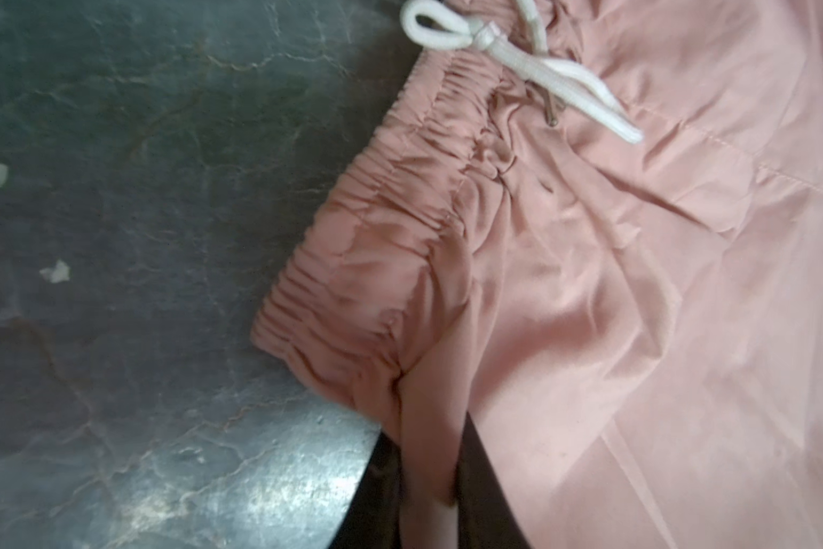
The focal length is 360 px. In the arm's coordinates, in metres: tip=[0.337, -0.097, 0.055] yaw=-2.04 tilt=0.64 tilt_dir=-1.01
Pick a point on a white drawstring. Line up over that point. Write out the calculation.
White drawstring: pixel (524, 63)
Where the gripper would land: (424, 435)
Gap right in the image ≈ 0.047 m
Gap up in the image ≈ 0.110 m
Image right, in the arm's axes = (cos(yaw), sin(yaw)) = (cos(-2.04), sin(-2.04)) = (-0.452, -0.892)
Image up, in the arm's axes = (-sin(yaw), cos(yaw)) = (0.892, -0.452)
Move = gap right × image right + gap up × image up = 0.047 × (-0.452, -0.892) + 0.110 × (0.892, -0.452) = (0.077, -0.092) m
Target = tip + move = (0.337, -0.097) + (0.077, -0.092) = (0.414, -0.189) m
Length of the move = √(0.077² + (-0.092)²) = 0.120 m
Already lined up (within 0.02 m)? 0.120 ≥ 0.02, so no
